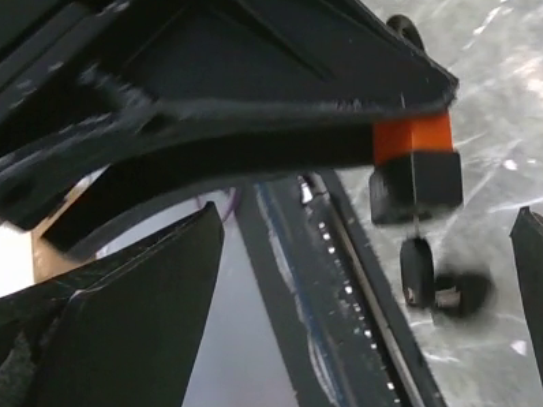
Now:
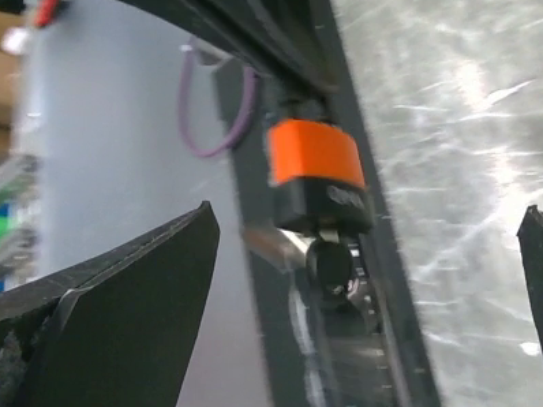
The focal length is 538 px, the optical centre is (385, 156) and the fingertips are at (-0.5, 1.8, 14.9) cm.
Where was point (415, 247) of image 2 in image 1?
[398, 269]
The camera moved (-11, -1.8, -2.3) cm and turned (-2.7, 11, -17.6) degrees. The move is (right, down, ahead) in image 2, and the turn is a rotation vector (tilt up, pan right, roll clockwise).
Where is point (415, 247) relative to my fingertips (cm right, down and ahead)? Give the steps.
Same point in image 1: (398, 269)
Lens distortion: small
Without the rotation = (398, 269) rotated by (2.7, -11, 17.6) degrees = (264, 228)
Shift in x = 264 - 415 = -151 px
Pixels from centre = 264 - 385 = -121 px
Depth = (focal length * move right - pixels from centre * move ahead) / shift = (538 * (-11) - (-121) * (-2.3)) / (-151) = (-5918 - 278.3) / (-151) = -6196.3 / (-151) = 41.0 cm
Right of the camera = (x - centre x) * depth / focal length = (415 - 385) * 41.0 / 538 = 2.3 cm
Down from the camera = (y - centre y) * depth / focal length = (247 - 156) * 41.0 / 538 = 6.9 cm
Offset = (right, down, depth) - fingertips = (2.3, 6.9, 41.0) - (-0.5, 1.8, 14.9) = (2.8, 5.1, 26.1) cm
Between the fingers? no
